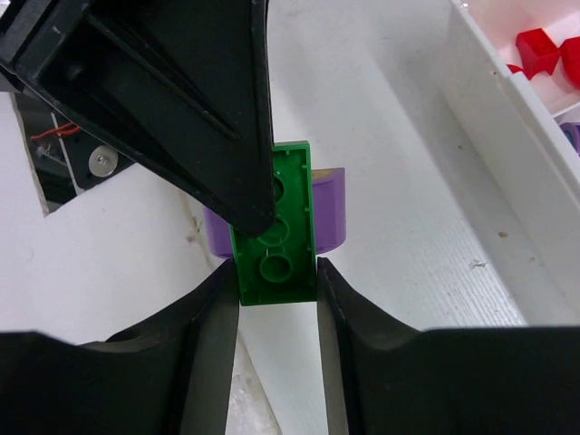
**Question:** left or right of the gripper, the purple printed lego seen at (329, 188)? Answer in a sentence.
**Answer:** It's right for the purple printed lego seen at (329, 188).

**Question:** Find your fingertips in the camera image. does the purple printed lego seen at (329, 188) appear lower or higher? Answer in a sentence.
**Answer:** The purple printed lego seen at (329, 188) is higher in the camera image.

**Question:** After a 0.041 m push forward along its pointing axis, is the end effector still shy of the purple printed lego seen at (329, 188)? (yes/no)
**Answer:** no

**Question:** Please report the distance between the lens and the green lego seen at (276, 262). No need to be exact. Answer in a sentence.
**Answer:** It's roughly 0.14 m from the lens.

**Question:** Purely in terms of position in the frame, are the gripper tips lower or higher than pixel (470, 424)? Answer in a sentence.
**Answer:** The gripper tips are higher in the frame.

